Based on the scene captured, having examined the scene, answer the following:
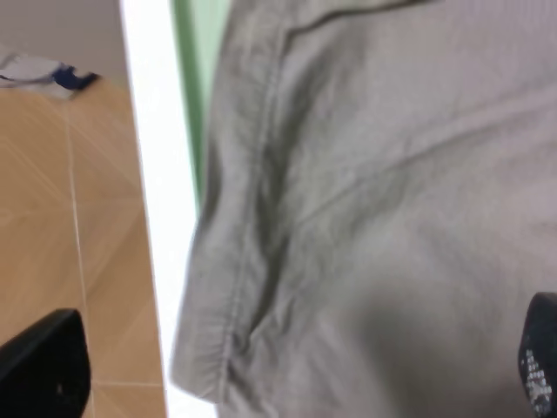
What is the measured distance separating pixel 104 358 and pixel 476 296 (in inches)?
45.74

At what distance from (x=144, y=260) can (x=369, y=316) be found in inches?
39.72

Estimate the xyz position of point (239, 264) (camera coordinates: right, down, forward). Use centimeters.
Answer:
(-1.8, 2.7, 25.0)

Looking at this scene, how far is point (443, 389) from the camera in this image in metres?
0.233

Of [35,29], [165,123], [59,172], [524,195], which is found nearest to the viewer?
[524,195]

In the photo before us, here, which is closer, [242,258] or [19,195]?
[242,258]

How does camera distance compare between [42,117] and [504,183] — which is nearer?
[504,183]

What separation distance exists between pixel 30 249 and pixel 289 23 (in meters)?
1.243

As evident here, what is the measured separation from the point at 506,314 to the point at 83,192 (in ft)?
3.827

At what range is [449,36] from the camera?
22.9cm

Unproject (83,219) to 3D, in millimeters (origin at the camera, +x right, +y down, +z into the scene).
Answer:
(-458, 31, 1249)

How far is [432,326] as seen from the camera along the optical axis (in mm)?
235

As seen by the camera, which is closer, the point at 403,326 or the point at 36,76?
the point at 403,326

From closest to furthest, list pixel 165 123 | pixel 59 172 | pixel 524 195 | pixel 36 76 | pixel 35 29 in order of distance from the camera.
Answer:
pixel 524 195
pixel 165 123
pixel 35 29
pixel 36 76
pixel 59 172

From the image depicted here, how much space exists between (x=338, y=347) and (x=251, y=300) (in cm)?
4.6

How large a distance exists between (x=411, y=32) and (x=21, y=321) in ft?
4.387

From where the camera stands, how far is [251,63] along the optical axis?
24.9 centimetres

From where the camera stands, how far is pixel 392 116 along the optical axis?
238 mm

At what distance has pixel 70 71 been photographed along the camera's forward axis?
110.0 cm

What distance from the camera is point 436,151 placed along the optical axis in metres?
0.232

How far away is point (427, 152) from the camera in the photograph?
23.3cm

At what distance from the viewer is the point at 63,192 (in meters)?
1.269

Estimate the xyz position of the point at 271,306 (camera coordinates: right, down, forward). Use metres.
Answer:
(-0.004, 0.048, 0.253)
